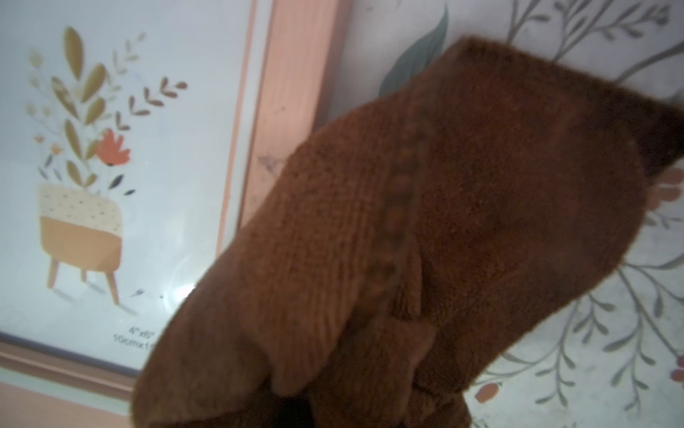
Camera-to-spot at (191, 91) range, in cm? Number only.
8.7
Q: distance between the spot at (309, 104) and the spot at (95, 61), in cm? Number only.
8.1
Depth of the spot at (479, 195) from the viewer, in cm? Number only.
8.6
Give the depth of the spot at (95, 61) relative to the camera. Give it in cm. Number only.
8.7
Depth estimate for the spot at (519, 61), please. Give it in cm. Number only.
7.7
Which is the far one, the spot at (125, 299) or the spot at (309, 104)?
spot at (125, 299)
